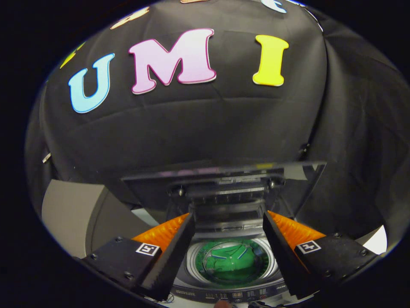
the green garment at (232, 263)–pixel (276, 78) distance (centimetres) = 123
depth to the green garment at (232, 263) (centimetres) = 63
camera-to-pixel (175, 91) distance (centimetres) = 50
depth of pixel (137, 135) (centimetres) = 61
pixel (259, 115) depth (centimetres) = 58
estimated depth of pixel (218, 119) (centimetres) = 59
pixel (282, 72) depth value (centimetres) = 44
